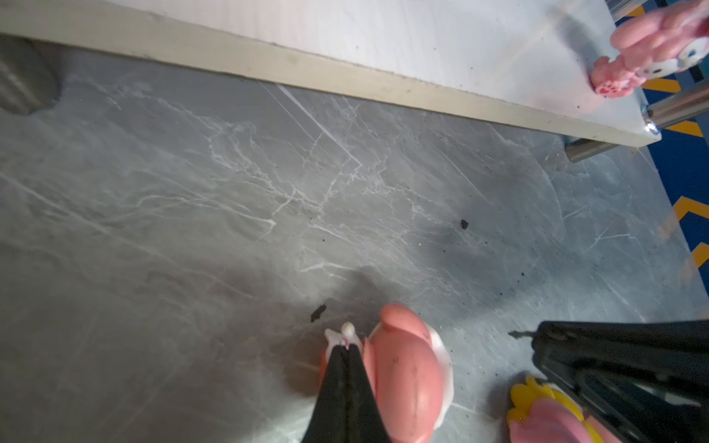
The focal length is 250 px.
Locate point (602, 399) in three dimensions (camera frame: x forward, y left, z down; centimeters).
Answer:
(9.1, -9.4, 6.3)

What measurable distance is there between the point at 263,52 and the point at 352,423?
10.5 centimetres

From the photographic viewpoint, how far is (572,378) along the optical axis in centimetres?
9.6

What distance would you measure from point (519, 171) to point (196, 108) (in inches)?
10.94

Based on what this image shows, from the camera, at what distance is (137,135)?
11.7 cm

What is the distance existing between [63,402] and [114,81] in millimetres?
126

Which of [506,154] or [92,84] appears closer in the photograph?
[92,84]

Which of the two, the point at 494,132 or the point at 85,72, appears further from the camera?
the point at 494,132

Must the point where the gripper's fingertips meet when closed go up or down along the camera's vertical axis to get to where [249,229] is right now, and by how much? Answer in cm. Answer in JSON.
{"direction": "up", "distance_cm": 4.5}

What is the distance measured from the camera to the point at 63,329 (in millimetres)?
92

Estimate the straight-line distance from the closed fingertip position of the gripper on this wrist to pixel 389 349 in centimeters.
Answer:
2.6

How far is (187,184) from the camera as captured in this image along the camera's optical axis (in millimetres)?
121

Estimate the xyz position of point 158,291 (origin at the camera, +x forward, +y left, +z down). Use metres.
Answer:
(0.107, 0.080, 0.030)

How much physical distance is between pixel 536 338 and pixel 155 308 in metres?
0.16

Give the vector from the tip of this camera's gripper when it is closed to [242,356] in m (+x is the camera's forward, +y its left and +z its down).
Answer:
(0.020, 0.047, 0.009)

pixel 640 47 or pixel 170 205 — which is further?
pixel 640 47

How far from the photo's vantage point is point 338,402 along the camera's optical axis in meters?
0.07

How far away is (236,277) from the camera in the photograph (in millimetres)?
120

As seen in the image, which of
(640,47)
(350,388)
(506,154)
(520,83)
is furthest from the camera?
(506,154)

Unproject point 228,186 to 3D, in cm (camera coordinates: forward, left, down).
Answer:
(12.8, 6.0, -1.5)

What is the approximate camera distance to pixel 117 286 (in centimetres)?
10.1

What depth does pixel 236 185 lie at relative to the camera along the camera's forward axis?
130mm

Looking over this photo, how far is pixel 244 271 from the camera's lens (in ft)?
0.40

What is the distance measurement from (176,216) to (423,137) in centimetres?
17.5

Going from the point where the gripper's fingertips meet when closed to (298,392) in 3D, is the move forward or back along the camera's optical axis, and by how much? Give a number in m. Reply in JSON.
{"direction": "forward", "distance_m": 0.026}

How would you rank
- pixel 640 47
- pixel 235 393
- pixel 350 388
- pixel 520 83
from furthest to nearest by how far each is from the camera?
1. pixel 640 47
2. pixel 520 83
3. pixel 235 393
4. pixel 350 388

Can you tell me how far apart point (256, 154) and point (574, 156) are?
0.36 meters
